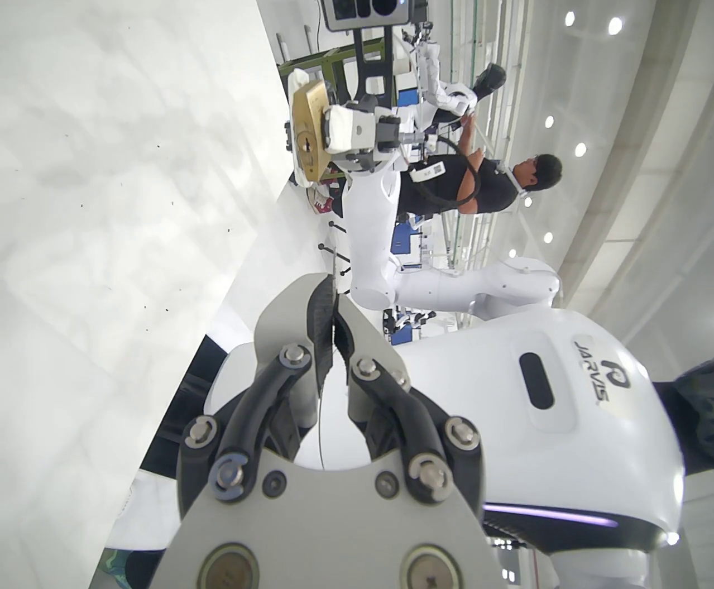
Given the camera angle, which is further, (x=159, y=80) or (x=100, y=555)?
(x=159, y=80)

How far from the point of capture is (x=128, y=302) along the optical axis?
0.782ft

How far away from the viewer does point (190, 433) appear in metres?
0.069

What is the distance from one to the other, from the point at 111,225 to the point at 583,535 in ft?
1.798

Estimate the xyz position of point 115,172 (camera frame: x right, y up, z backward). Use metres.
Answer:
(-0.227, 0.115, -0.225)

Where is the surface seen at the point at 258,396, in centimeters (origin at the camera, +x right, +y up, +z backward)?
(-2.8, -2.9, -7.4)

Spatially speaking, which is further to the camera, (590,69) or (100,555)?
(590,69)

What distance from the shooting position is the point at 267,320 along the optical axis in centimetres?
9.7

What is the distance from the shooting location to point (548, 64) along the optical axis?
13.081 ft

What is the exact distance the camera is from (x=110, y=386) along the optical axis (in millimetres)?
217

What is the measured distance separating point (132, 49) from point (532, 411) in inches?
22.20

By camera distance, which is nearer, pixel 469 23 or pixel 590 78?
pixel 590 78

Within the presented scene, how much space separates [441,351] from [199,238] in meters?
0.366

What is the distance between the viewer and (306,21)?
221.7 centimetres

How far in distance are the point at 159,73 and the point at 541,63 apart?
5.929 m

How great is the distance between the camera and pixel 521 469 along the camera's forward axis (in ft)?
0.880

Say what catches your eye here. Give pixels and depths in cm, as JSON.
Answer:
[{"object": "padlock", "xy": [308, 130], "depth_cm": 13.7}, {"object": "key", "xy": [335, 266], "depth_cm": 295.5}]

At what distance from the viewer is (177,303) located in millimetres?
296
